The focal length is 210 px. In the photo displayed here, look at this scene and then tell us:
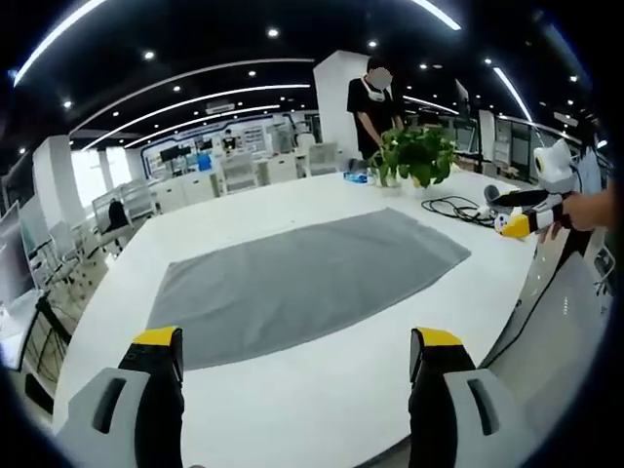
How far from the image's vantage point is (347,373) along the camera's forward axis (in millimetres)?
212

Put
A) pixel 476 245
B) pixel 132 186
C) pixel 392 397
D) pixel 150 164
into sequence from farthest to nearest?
pixel 150 164 > pixel 132 186 > pixel 476 245 > pixel 392 397

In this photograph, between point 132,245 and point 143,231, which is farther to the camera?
point 143,231

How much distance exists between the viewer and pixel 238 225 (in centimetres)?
67.1

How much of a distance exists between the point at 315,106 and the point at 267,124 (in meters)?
1.658

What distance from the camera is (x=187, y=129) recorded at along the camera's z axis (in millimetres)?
5084

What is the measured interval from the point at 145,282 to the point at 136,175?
7.022 meters

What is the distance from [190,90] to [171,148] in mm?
1766

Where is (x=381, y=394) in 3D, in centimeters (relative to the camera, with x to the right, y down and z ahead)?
(8.9, 18.2, 17.7)

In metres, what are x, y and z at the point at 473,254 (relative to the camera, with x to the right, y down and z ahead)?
(0.407, 0.042, 0.376)

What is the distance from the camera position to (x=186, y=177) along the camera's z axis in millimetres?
2461

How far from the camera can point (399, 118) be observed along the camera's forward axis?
1530 mm

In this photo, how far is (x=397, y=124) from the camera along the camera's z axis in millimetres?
1557

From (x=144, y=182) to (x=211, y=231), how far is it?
2.429 metres

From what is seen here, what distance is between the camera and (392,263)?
0.400m

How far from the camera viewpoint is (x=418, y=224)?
21.29 inches

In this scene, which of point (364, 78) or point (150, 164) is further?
point (150, 164)

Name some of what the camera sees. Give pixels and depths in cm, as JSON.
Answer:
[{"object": "potted plant", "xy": [414, 151], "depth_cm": 64.8}, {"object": "white table", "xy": [322, 390], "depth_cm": 19.5}, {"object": "grey towel", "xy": [302, 281], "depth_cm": 38.4}]
